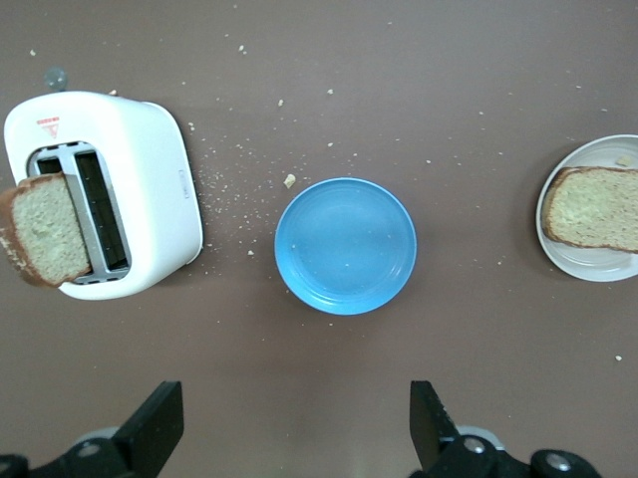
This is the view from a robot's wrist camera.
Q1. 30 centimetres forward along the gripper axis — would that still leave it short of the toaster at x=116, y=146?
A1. Nope

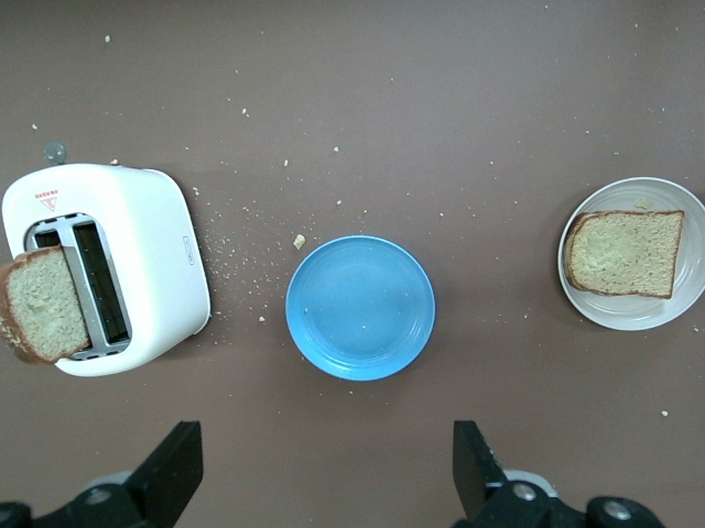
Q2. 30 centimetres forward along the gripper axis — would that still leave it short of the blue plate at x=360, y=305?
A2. Yep

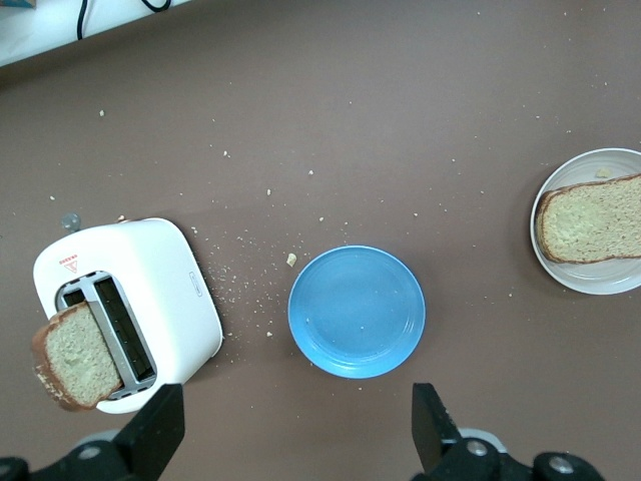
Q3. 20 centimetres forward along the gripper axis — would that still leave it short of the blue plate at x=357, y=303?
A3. Yep

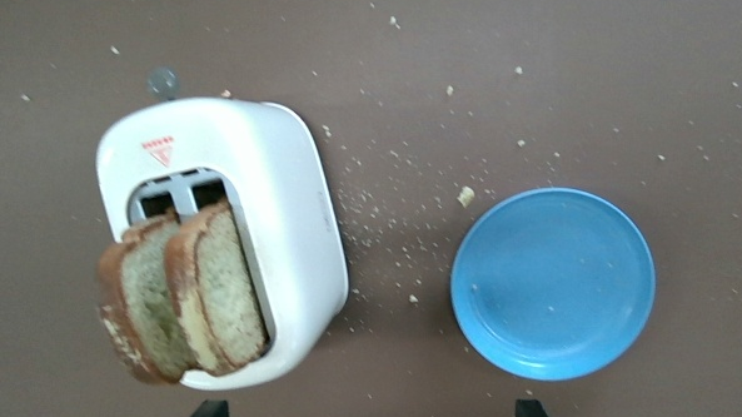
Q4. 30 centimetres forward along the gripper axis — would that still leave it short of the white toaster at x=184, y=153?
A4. Nope

